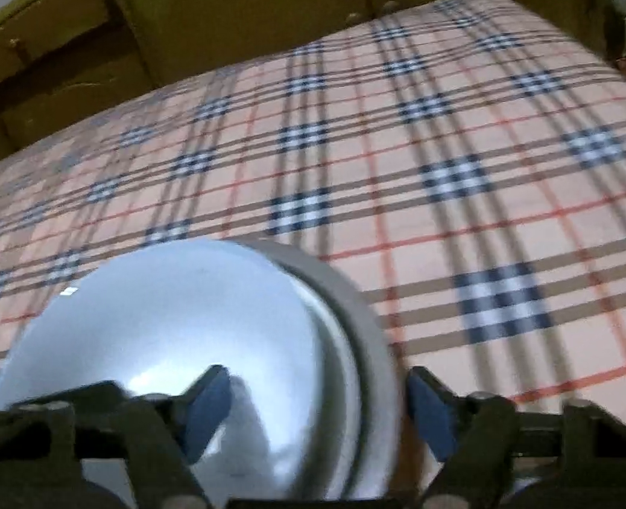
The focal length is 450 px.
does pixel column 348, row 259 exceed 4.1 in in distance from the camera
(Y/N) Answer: Y
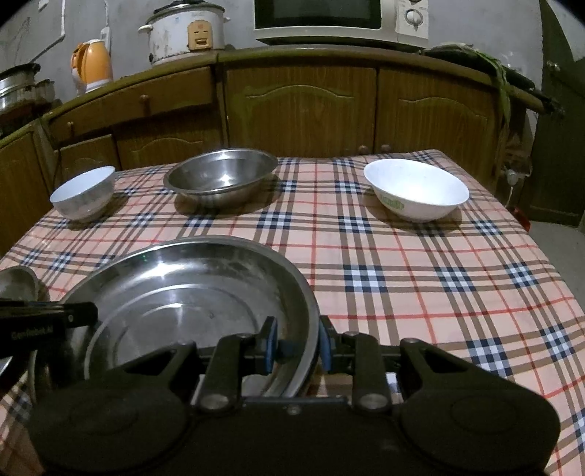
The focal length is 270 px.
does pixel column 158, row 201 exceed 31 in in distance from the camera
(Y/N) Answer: N
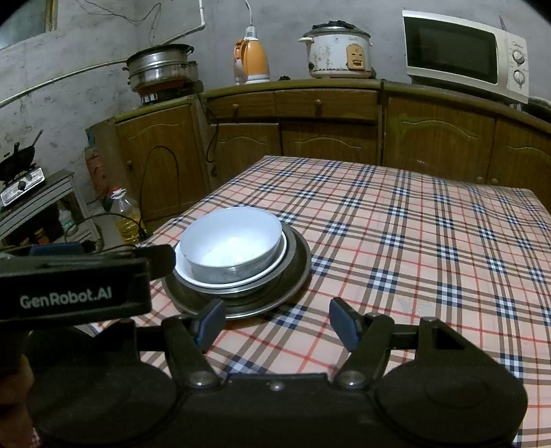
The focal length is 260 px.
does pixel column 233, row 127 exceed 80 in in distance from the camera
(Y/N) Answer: N
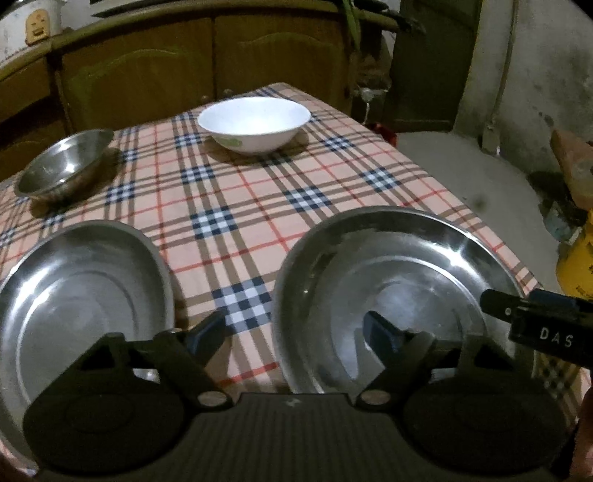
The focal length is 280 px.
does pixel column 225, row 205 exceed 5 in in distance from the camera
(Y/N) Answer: Y
